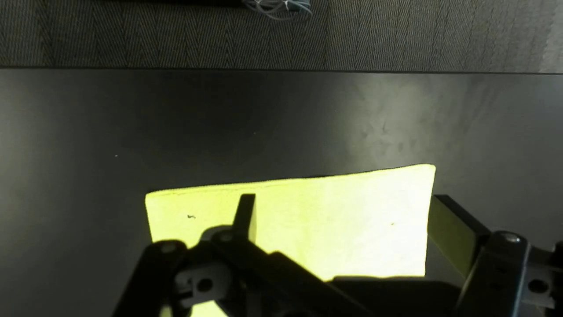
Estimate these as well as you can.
**Question:** Is the cloth at (308, 211) nearer to the point the photo was taken from than the surface at (12, 74)?
**Answer:** no

**Question:** What depth does the camera see the surface at (93, 148) at (inches)? A rough figure will do. Tell me briefly.
**Answer:** Roughly 13 inches.

**Question:** What's the range from the camera to the surface at (496, 226) (inches)? A rough figure will do. Tell me briefly.
**Answer:** Around 19 inches.

**Question:** Nearer to camera: the surface at (457, 40), or the surface at (28, 119)? Tell me briefly.
**Answer:** The surface at (28, 119) is the nearer one.

